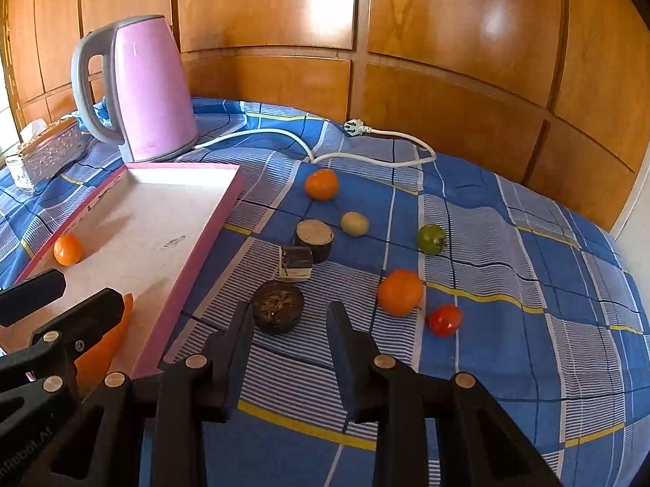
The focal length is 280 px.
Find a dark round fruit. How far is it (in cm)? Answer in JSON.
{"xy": [278, 306], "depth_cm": 19.4}
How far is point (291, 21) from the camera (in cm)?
38.6
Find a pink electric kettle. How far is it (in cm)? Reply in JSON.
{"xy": [139, 88], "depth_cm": 31.5}
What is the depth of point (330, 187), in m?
0.316
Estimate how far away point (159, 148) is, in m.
0.381
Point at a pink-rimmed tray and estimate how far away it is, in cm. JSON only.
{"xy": [201, 236], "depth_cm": 22.7}
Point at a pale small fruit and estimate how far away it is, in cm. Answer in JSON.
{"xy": [355, 223], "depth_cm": 27.8}
